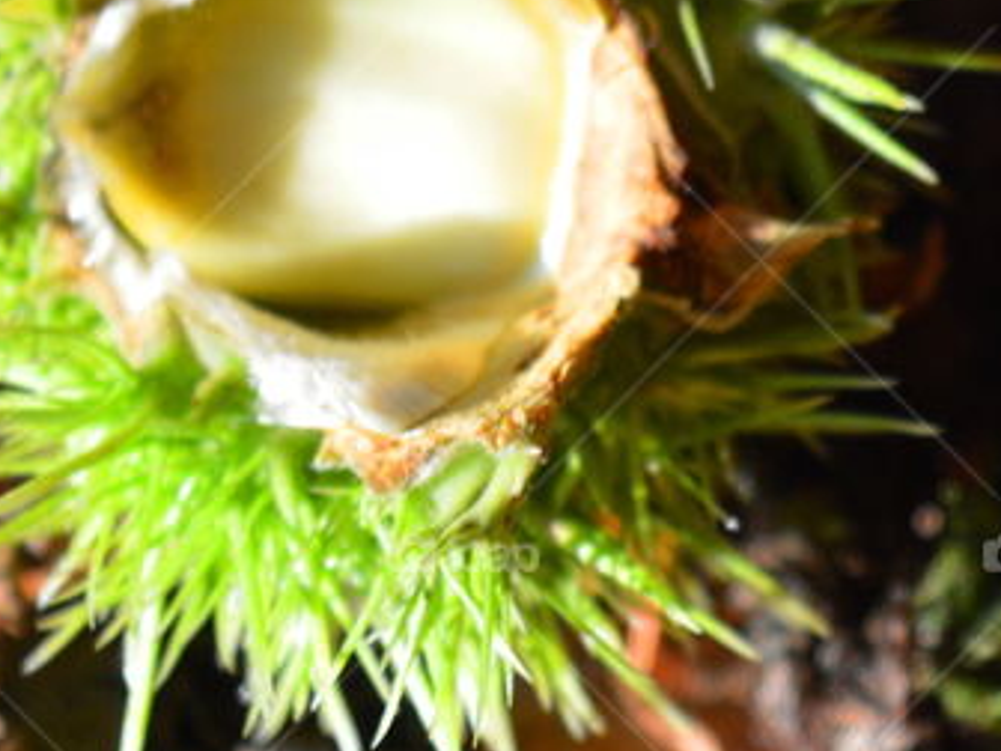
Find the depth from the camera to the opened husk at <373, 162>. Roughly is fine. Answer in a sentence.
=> The camera sees the opened husk at <373, 162> at a depth of 7 in.
